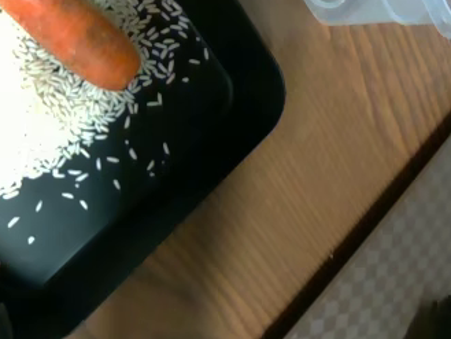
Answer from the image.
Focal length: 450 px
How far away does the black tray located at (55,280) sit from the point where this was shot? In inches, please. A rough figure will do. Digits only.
9

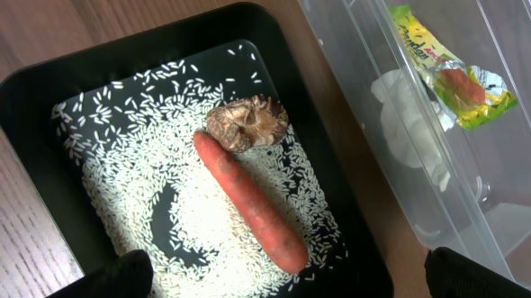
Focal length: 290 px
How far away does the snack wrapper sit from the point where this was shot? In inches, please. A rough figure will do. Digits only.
9

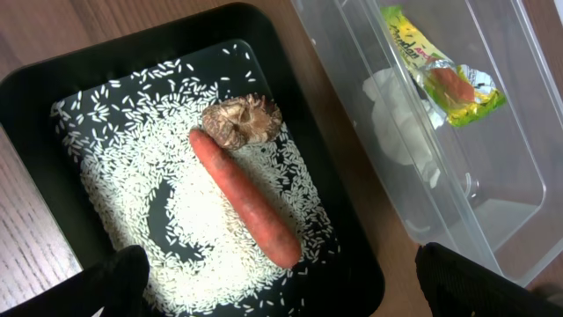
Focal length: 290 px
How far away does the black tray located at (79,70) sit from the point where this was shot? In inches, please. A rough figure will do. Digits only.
8

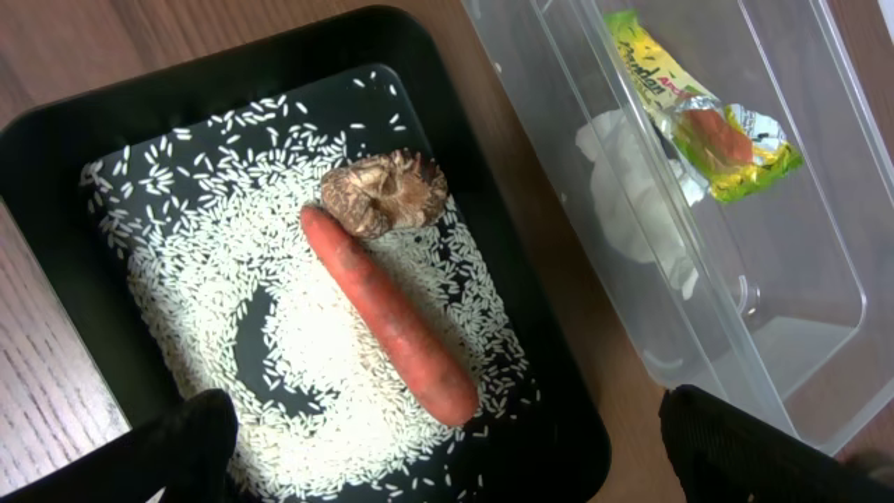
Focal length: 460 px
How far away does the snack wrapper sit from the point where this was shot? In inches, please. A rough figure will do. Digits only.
9

